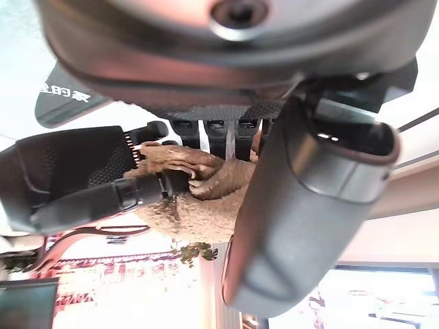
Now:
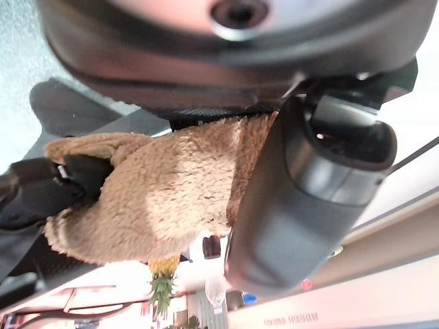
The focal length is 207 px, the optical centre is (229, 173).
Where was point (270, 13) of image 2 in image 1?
on the gripper
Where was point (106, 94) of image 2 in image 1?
on the gripper
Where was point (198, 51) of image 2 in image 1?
on the gripper
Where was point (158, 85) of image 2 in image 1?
on the gripper
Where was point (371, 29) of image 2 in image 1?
on the gripper
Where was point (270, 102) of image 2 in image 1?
on the gripper
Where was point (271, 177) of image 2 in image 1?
on the gripper
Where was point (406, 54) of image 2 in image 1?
on the gripper
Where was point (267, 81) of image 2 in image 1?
on the gripper
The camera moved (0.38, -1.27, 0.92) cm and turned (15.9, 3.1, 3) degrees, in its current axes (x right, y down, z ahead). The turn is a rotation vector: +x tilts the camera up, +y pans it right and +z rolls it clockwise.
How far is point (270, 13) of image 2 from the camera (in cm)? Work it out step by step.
Same point in image 1: it moves with the camera, so can't triangulate
Depth ≈ 4.2 cm
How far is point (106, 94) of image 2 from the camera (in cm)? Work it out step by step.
Same point in image 1: it moves with the camera, so can't triangulate
Depth ≈ 6.4 cm
